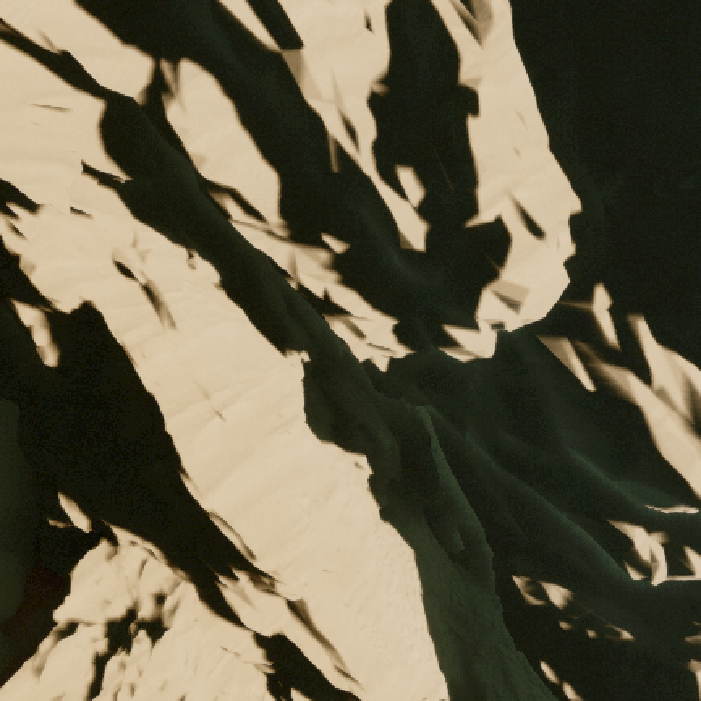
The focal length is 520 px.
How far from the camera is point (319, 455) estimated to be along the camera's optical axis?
50.5ft

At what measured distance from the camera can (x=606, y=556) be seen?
65.6 feet

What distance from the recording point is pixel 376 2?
9911 mm

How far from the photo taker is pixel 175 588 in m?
13.1

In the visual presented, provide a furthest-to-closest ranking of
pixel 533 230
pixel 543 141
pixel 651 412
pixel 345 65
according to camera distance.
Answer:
pixel 651 412
pixel 543 141
pixel 533 230
pixel 345 65

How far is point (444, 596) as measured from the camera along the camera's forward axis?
19995 millimetres

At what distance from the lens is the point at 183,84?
387 inches

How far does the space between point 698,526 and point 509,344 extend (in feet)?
26.3

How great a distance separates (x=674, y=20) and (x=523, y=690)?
22.5 metres

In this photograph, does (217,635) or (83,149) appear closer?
(83,149)

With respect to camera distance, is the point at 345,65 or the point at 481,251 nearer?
the point at 345,65

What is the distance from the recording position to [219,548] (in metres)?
12.6

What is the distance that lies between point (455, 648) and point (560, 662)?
358cm

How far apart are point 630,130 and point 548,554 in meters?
15.4

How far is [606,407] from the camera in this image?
540 inches

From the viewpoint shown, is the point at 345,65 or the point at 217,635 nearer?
the point at 345,65

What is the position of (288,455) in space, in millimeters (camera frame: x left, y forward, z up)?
(1677, 13644, -2852)

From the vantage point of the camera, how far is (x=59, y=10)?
347 inches

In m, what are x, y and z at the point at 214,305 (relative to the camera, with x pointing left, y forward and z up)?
(3.38, 12.69, 1.08)

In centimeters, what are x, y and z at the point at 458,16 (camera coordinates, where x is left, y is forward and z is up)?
(-194, 1006, 606)

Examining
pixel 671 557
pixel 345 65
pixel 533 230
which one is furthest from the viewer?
pixel 671 557

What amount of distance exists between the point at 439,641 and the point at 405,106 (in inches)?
652

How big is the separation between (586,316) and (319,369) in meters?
8.54
